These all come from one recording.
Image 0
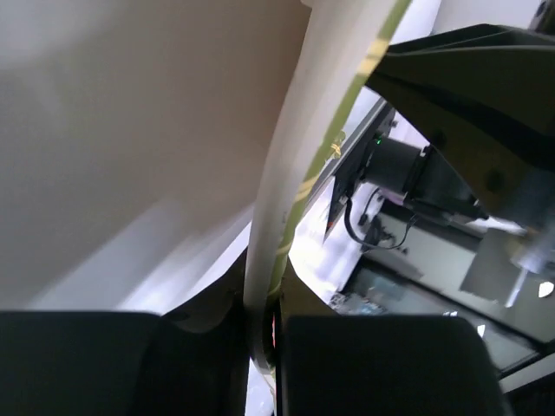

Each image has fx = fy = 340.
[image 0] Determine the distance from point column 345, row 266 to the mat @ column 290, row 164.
Roughly 0.714 m.
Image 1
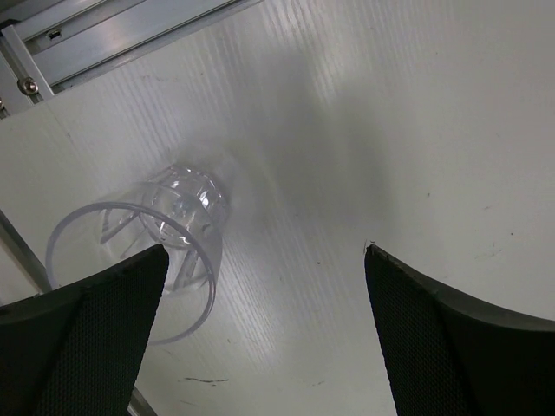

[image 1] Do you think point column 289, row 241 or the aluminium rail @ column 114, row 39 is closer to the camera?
Closer: the aluminium rail @ column 114, row 39
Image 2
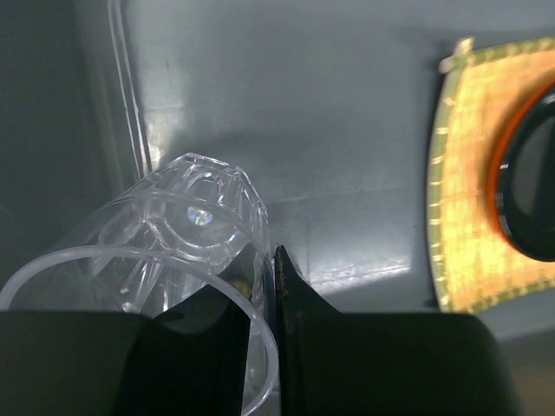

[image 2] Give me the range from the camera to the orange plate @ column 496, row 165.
Approximately 0.240 m.
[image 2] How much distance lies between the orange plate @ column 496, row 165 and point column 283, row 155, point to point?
approx 0.153 m
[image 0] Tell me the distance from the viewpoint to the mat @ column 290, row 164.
0.063 m.
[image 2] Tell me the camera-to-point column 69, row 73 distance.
0.183 m from the camera.
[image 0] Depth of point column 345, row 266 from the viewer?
It's 0.750 m away.
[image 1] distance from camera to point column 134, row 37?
Maybe 0.204 m.
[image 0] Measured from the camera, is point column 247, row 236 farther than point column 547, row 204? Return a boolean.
true
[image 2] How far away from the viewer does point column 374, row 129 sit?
0.229 m from the camera.
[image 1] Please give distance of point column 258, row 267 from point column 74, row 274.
That's roughly 0.150 m.
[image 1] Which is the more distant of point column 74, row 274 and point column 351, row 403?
Point column 351, row 403 sits farther back.
